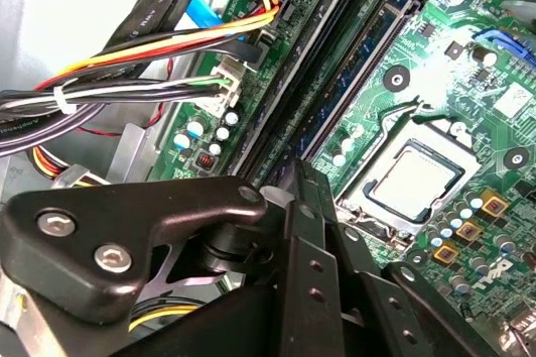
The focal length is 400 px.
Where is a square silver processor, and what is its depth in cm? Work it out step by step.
Position in the image: (421, 166)
Edge pixels: (374, 218), (448, 134)
Size in the image = √((448 - 374)² + (218 - 134)²) = 112 px
True size ≈ 5.5 cm
Distance from the camera = focal length · true size / size in the image = 400 · 5.5 / 112 = 19.6 cm
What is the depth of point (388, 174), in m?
0.200
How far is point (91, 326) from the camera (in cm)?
7.1
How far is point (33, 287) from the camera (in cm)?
7.1
